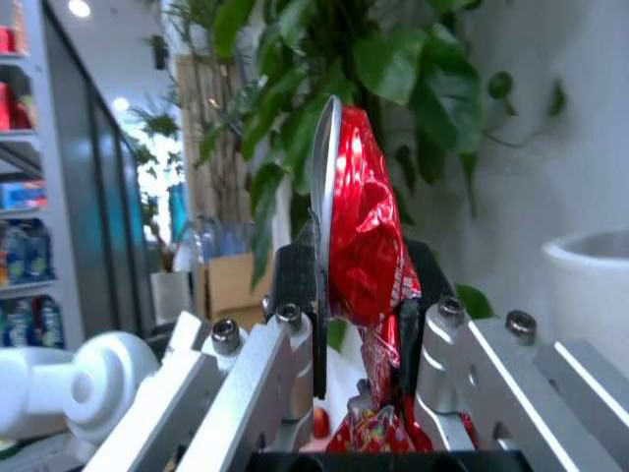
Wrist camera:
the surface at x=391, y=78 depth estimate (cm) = 64
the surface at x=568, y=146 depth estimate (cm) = 79
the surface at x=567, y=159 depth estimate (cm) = 79
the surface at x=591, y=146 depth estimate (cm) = 74
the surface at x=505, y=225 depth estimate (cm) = 97
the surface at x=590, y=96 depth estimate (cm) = 73
